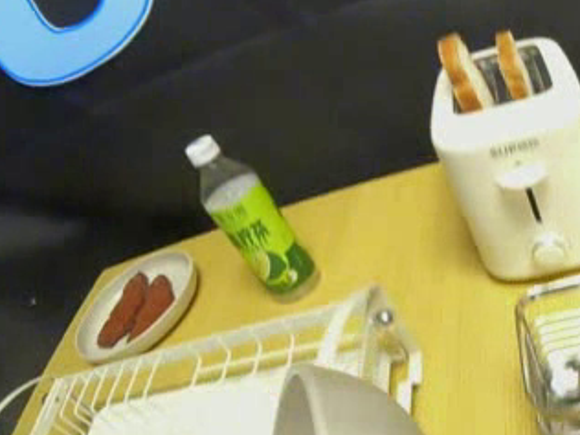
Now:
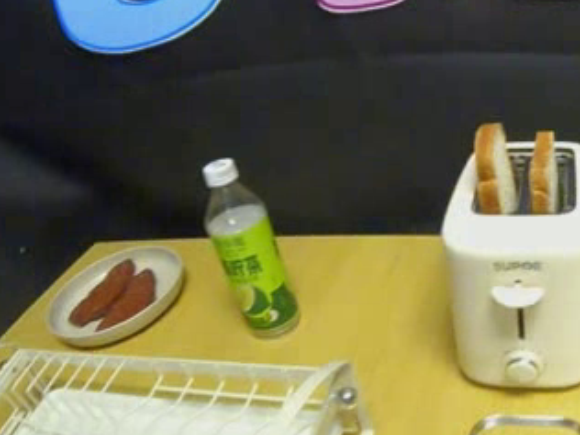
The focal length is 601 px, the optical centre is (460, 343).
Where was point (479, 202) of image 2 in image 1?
[460, 104]
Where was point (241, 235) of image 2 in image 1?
[240, 204]
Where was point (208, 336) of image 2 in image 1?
[235, 316]
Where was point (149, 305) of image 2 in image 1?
[170, 305]
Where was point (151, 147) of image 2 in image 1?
[125, 157]
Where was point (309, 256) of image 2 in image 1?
[314, 218]
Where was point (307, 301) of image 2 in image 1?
[322, 257]
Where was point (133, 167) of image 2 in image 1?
[114, 182]
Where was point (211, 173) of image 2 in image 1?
[195, 153]
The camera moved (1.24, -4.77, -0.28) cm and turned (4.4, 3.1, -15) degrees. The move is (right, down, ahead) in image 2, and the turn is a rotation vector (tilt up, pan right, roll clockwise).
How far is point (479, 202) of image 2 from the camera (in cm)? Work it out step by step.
In image 1: (460, 104)
Lens distortion: too large to triangulate
Depth ~ 46.9 cm
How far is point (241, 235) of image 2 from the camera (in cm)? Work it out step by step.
In image 1: (240, 204)
Lens distortion: too large to triangulate
Depth ~ 50.8 cm
